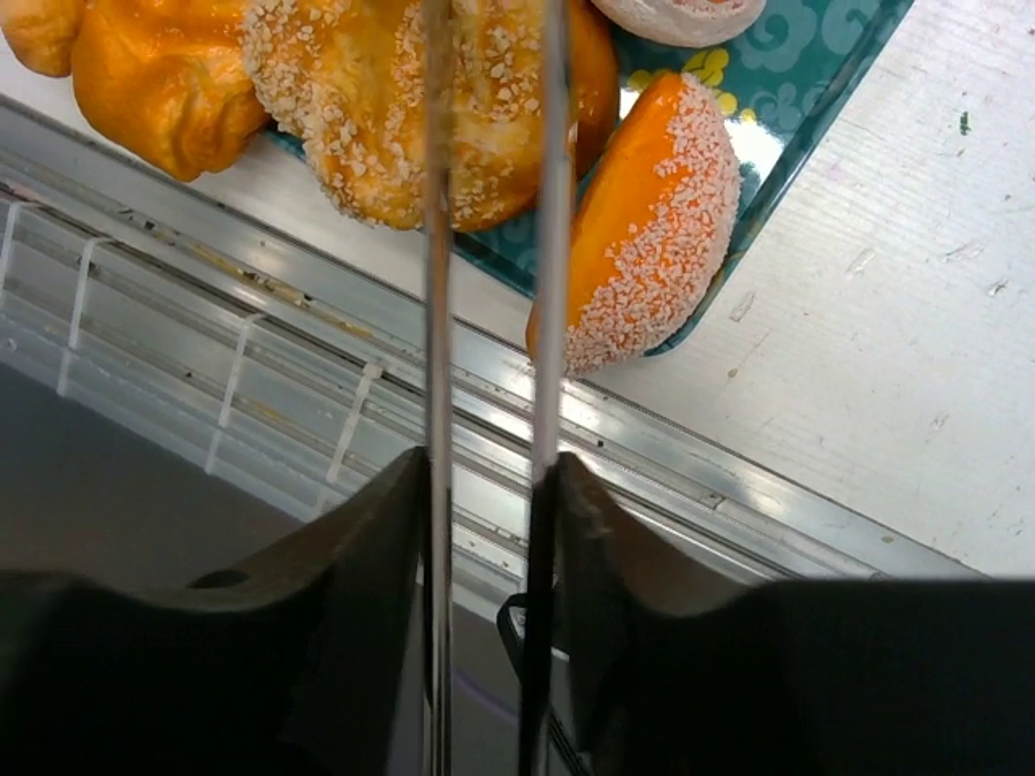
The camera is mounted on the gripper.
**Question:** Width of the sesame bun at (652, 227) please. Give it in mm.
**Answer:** Approximately 52 mm

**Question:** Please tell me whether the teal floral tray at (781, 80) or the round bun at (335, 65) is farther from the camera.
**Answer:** The teal floral tray

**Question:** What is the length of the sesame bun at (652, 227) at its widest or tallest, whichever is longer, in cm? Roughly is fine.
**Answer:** Approximately 10 cm

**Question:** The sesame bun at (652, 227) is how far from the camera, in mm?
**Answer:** Approximately 206 mm

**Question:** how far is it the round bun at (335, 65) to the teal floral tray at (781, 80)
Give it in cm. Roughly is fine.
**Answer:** Approximately 17 cm

